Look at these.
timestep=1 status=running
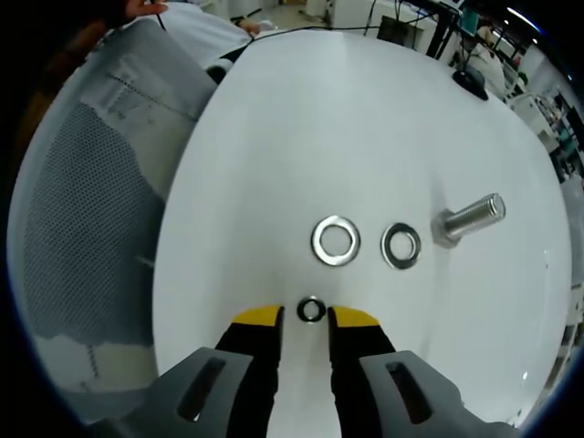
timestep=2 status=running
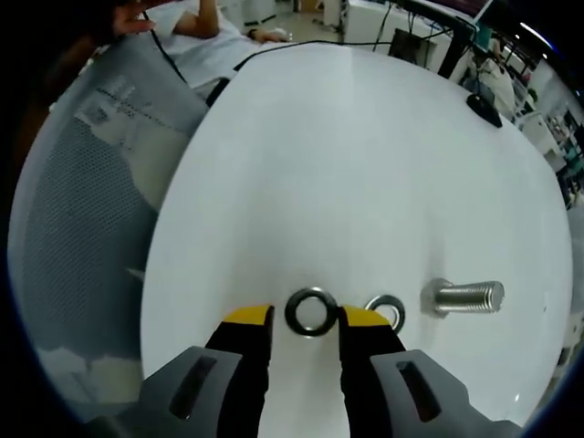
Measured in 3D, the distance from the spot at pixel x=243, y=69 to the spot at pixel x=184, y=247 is 27.5 cm.
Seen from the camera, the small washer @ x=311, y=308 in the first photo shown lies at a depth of 12.2 cm.
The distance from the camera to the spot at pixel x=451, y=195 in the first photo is 14.3 cm.
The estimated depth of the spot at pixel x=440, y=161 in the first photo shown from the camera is 15.3 cm.
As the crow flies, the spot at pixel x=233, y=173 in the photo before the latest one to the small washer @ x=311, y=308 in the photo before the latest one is 12.1 cm.
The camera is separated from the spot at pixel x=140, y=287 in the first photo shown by 12.7 cm.
